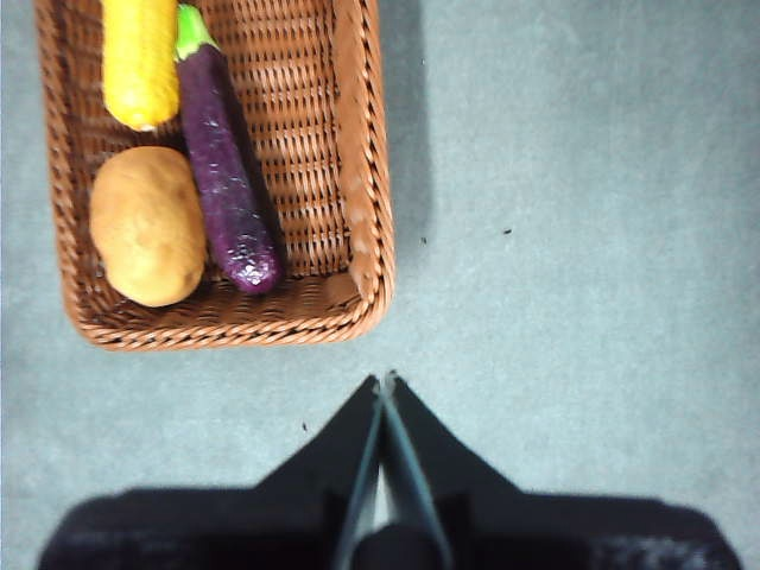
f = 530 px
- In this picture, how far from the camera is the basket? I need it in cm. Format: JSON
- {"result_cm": 29.5}
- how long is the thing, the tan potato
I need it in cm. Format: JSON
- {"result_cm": 8.7}
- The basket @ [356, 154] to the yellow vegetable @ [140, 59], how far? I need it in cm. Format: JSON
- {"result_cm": 13.4}
